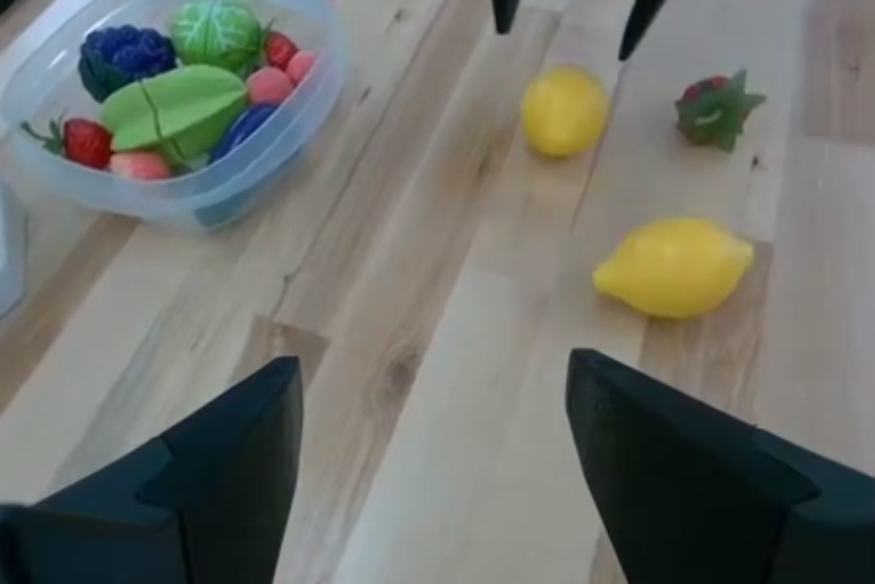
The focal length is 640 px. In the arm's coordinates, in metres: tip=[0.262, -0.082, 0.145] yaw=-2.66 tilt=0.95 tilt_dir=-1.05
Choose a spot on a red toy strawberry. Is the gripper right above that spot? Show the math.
Red toy strawberry: pixel (79, 138)
Going straight down, the gripper lands at: (426, 559)
Error right in the picture ≈ -0.177 m
Error up in the picture ≈ 0.206 m
Picture right, in the arm's axes = (cos(yaw), sin(yaw)) = (cos(-2.66), sin(-2.66)) = (-0.886, -0.463)
Picture up, in the arm's axes = (-sin(yaw), cos(yaw)) = (0.463, -0.886)
Move = error right × picture right + error up × picture up = -0.177 × (-0.886, -0.463) + 0.206 × (0.463, -0.886) = (0.252, -0.101) m
Goal = tip + move = (0.262, -0.082) + (0.252, -0.101) = (0.514, -0.183) m
Distance to move = √(0.252² + (-0.101)²) = 0.271 m
Lined up (within 0.02 m)? 0.271 ≥ 0.02, so no
